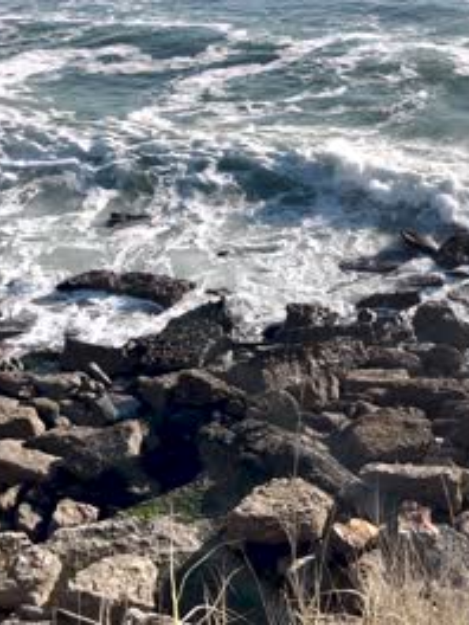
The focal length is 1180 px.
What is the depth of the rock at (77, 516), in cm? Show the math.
Edges: (50, 520), (99, 511)
True size ~ 33.1 cm
Apparent size = sqrt((99 - 50)**2 + (520 - 511)**2) = 50 px
Distance = focal length * true size / apparent size = 1180 * 33.1 / 50 = 781.2 cm
